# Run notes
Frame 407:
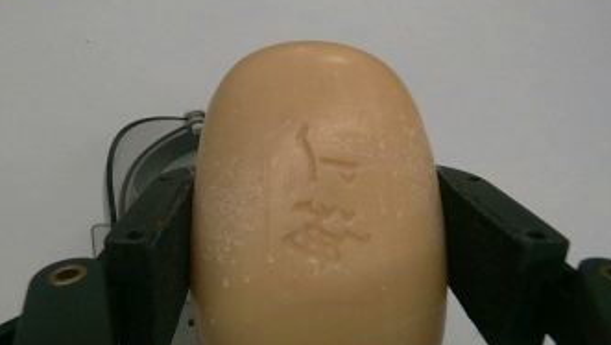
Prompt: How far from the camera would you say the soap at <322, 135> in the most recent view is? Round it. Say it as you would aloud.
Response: three inches

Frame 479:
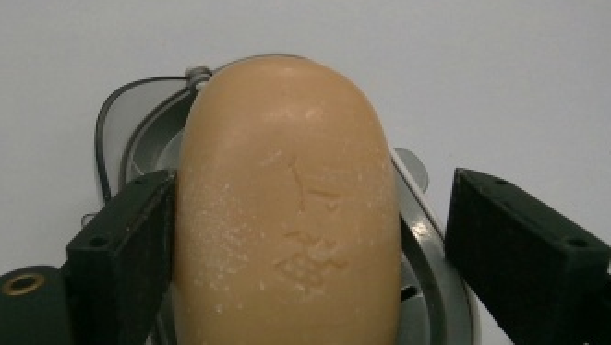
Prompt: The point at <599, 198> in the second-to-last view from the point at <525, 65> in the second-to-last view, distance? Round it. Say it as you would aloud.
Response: four inches

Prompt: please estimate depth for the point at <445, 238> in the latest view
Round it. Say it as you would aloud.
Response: four inches

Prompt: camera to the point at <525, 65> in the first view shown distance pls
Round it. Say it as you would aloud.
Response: twelve inches

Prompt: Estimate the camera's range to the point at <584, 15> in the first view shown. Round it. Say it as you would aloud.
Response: fourteen inches

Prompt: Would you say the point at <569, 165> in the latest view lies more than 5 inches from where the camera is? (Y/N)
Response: Y

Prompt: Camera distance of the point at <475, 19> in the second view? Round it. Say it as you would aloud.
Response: ten inches

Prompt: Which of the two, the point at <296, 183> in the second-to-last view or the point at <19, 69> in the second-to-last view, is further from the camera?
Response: the point at <19, 69> in the second-to-last view

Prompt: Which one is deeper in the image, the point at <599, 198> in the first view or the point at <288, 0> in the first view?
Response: the point at <288, 0> in the first view

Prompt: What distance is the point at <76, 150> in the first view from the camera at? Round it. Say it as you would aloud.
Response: eight inches

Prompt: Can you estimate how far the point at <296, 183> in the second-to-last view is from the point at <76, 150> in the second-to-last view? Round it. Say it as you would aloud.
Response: seven inches

